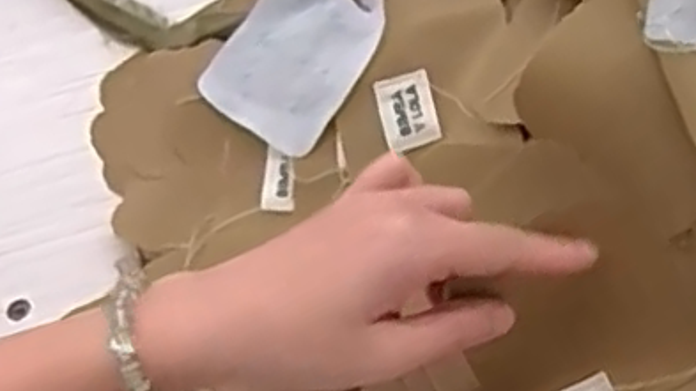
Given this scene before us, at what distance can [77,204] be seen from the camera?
1.852ft

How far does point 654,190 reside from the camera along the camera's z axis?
1.347 feet

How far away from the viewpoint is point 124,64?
61.0 centimetres

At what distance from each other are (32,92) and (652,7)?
38.0 cm

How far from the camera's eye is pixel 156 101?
1.860 feet

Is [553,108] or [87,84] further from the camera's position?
[87,84]

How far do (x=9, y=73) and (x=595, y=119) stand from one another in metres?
0.38

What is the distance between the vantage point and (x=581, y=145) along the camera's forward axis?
0.42 m

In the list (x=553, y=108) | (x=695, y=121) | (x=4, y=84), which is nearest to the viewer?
(x=695, y=121)

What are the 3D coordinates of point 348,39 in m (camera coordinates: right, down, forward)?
(0.000, -0.080, 0.526)

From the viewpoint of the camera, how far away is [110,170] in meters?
0.57

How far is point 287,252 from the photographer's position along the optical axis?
385mm

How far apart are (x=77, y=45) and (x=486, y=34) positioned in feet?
0.87

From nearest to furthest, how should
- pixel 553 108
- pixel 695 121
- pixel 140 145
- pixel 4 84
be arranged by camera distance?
1. pixel 695 121
2. pixel 553 108
3. pixel 140 145
4. pixel 4 84

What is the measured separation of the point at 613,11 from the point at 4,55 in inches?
15.37

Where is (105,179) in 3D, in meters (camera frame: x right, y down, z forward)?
(-0.133, -0.009, 0.573)

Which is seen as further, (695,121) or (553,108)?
(553,108)

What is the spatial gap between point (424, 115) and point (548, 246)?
0.447 ft

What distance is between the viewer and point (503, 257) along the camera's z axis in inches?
14.88

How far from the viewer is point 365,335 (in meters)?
0.36

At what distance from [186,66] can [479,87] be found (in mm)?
169

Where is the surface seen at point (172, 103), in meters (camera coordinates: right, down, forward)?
(-0.092, -0.049, 0.549)
